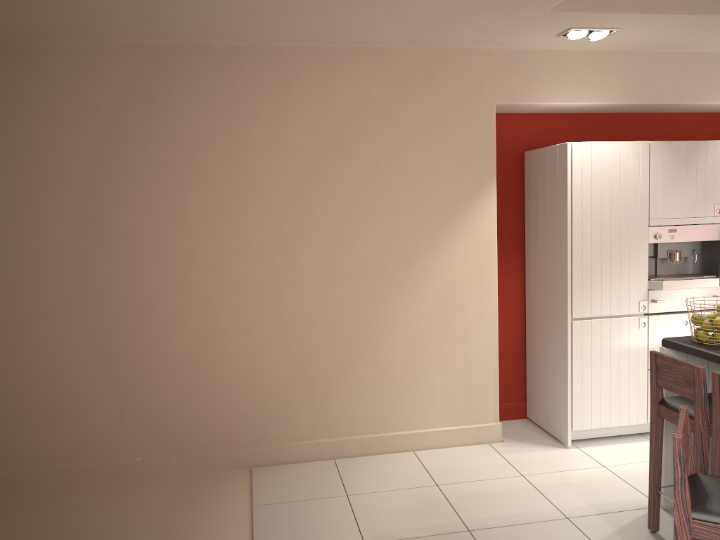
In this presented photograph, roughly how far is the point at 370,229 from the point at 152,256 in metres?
1.55

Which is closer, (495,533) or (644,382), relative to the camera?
(495,533)

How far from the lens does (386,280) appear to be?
4.62m

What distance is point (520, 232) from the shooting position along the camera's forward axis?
5.24 metres

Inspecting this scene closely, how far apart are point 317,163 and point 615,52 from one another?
247cm

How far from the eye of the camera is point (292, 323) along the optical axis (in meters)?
4.52

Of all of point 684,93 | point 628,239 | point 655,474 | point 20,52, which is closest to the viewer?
point 655,474

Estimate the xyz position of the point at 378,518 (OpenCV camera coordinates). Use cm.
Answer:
(11, 150, 371)

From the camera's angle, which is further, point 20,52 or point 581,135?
point 581,135

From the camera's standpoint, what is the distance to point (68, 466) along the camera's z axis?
14.1 feet

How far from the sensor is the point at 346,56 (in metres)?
4.43

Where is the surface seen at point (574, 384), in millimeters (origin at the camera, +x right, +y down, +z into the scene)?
(1596, 876, 4632)

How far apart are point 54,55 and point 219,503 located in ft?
10.2

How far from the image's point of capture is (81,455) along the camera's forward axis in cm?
433

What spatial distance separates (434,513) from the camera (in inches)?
148

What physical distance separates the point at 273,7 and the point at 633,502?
3.65m

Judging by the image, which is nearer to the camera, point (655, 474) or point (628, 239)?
point (655, 474)

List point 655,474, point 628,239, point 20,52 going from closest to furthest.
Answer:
1. point 655,474
2. point 20,52
3. point 628,239

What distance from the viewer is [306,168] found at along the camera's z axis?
445cm

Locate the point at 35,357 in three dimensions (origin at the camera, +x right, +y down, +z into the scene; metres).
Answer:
(-2.20, 0.62, 4.23)

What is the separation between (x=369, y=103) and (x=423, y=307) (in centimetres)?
155

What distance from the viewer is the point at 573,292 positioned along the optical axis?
15.0 ft

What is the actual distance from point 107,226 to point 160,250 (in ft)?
1.26
